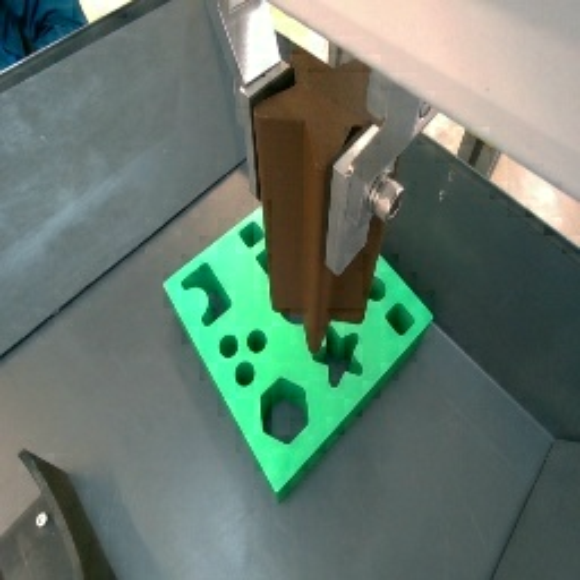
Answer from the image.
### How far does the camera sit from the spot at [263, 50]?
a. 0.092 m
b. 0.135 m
b

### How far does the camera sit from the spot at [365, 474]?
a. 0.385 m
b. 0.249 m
a

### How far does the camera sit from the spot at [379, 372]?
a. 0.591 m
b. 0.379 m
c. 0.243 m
b

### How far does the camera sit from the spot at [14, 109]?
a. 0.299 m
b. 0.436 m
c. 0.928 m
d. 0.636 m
b

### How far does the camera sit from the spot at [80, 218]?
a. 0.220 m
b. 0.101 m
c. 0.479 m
c

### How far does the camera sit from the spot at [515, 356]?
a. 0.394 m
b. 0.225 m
a

